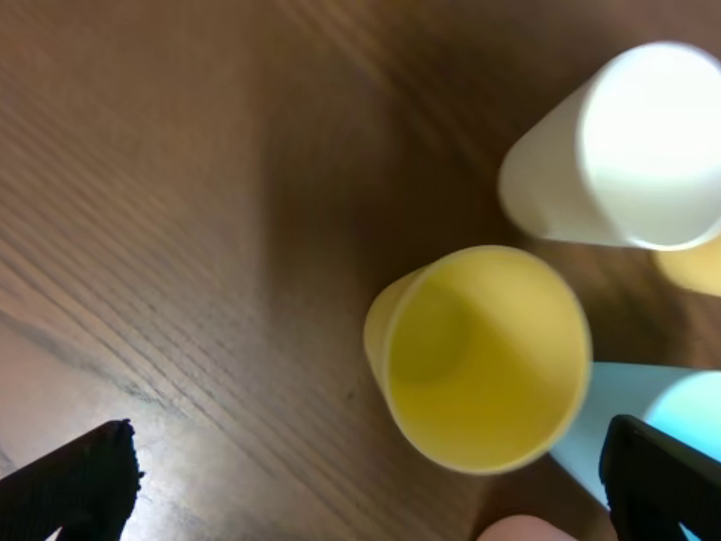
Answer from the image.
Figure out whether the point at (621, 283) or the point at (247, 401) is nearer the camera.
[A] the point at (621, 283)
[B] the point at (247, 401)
B

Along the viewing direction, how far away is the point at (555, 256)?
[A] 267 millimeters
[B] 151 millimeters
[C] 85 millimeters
A

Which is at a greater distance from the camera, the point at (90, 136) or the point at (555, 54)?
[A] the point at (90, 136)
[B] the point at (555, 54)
B

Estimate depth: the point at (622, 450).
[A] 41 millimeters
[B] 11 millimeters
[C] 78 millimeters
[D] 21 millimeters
C

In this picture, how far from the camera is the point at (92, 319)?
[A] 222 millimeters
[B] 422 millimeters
A

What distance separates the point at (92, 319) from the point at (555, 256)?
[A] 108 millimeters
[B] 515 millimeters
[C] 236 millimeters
C

